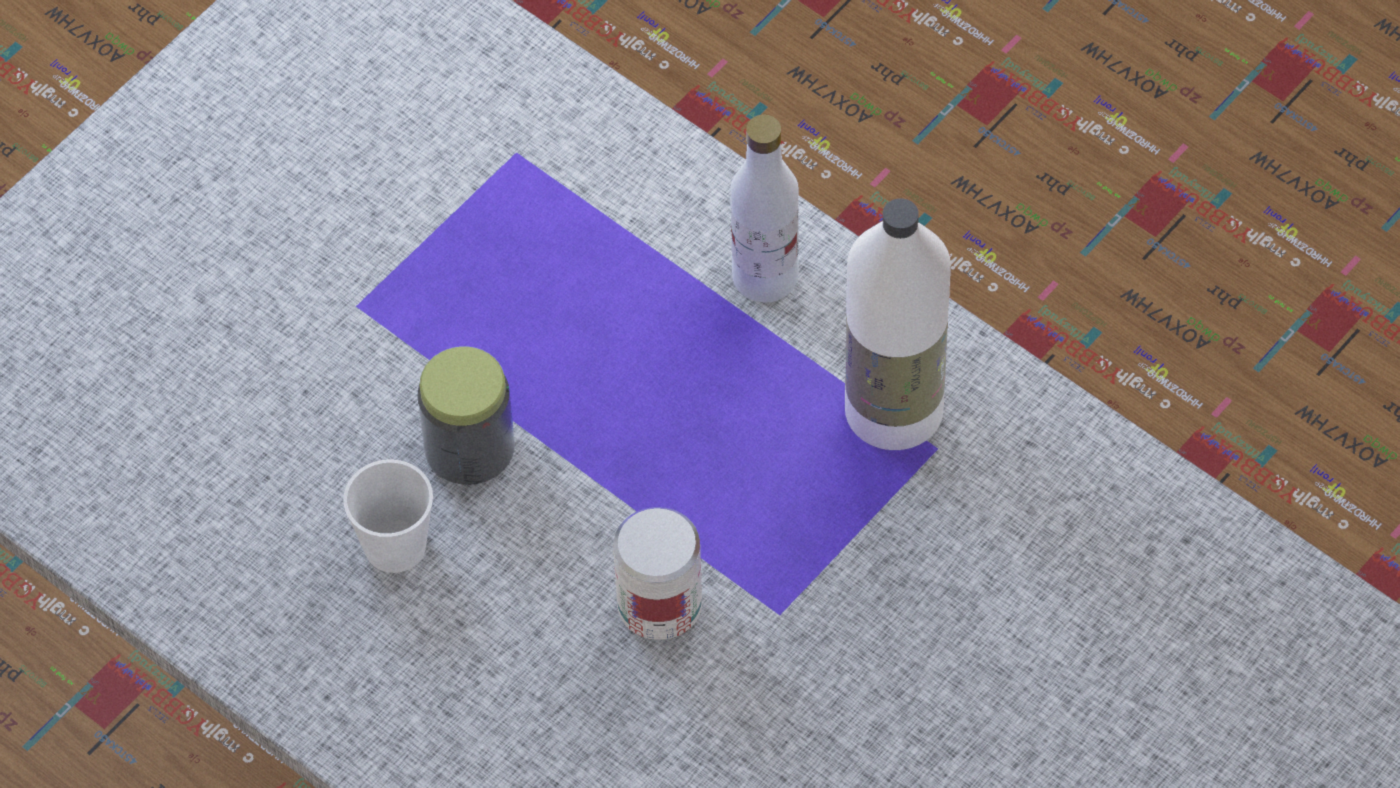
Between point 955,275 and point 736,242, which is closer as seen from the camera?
point 736,242

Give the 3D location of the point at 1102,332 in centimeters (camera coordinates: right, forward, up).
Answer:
(43.9, 516.9, 6.7)

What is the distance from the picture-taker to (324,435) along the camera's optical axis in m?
4.215

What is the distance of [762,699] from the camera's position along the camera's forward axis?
4068 mm

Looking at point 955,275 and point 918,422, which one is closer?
point 918,422

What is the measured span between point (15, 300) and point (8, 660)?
0.782m

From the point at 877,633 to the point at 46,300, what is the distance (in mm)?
825

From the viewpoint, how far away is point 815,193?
5272 mm

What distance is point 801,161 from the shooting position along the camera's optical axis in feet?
17.372

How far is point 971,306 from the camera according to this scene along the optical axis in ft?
17.028

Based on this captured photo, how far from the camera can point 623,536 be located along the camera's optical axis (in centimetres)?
402.8

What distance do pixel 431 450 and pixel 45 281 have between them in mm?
418

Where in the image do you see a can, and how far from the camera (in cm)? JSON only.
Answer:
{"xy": [658, 573], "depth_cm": 400.9}

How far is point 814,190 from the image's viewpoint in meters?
5.274

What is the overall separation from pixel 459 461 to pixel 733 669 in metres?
0.305

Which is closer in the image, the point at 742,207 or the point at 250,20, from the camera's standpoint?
the point at 742,207

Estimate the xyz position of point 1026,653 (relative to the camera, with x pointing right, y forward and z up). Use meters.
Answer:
(0.282, 4.087, -0.224)

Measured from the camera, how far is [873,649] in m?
4.092
